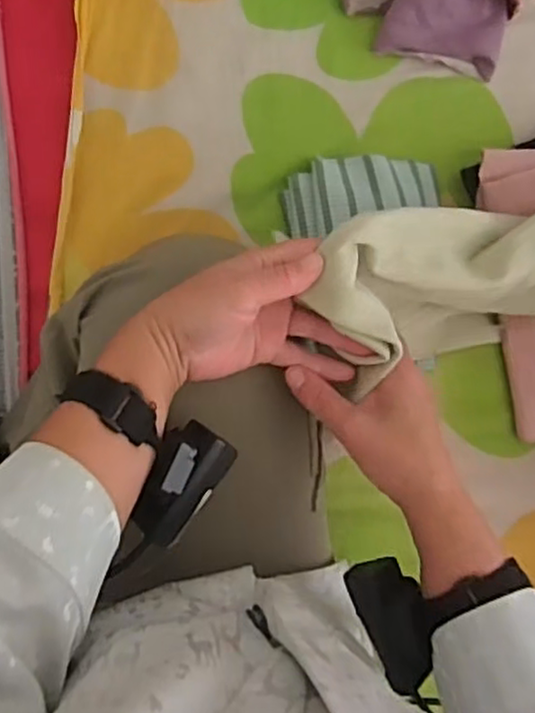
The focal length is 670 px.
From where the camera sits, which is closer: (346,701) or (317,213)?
(346,701)

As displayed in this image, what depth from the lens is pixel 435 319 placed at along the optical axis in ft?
1.985

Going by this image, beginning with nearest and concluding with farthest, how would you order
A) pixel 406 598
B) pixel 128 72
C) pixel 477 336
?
1. pixel 406 598
2. pixel 128 72
3. pixel 477 336

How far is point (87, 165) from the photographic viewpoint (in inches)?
22.34

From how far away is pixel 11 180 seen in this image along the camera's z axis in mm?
564

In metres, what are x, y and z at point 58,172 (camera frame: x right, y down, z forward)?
(-0.186, -0.164, 0.567)

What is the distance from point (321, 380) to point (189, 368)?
89mm

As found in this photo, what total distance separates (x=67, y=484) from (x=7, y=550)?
40 millimetres

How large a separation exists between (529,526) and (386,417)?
30.5 centimetres

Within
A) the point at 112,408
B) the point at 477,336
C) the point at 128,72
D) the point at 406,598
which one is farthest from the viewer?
the point at 477,336

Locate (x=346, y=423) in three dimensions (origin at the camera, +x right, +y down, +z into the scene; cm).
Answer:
(4.8, 3.8, 44.1)

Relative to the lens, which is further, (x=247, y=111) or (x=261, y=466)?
(x=247, y=111)

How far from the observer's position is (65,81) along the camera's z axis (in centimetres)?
55.5

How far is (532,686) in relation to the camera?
0.390m

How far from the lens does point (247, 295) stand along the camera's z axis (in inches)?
15.65

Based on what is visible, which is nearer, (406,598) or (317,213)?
(406,598)

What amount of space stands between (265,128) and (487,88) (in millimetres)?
215

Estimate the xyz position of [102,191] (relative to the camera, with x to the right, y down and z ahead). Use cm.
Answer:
(-14.8, -14.8, 57.3)

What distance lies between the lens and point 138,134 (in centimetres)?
57.2

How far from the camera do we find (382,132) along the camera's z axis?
609mm

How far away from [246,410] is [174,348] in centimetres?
10.1

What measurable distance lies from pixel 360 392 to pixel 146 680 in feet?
0.723

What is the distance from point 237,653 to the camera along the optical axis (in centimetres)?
34.7
